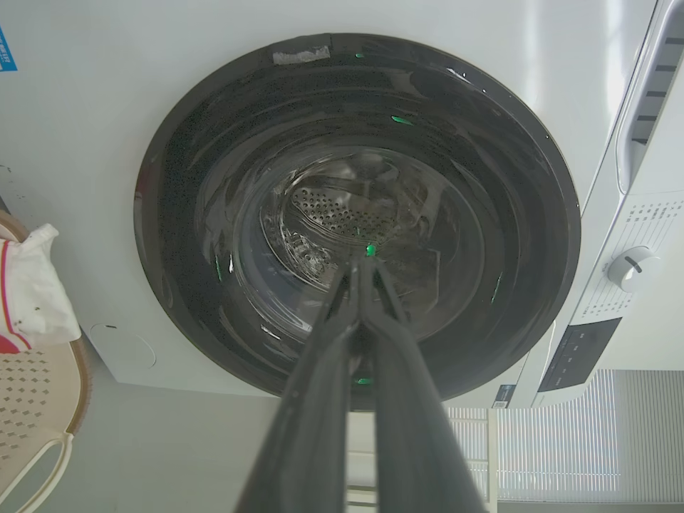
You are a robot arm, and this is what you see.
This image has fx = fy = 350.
Find the depth of the basket located at 0,427. A rough figure will do. Say it as you would aloud.
forty-four centimetres
Of the two, the spot at pixel 367,75 and the spot at pixel 539,239, which is closest to the camera?
the spot at pixel 367,75
Work out whether the spot at pixel 517,29 or the spot at pixel 444,336 is the more distant one.
the spot at pixel 444,336
Please tell me whether the spot at pixel 94,340 or the spot at pixel 477,279 is farther from the camera.
the spot at pixel 94,340
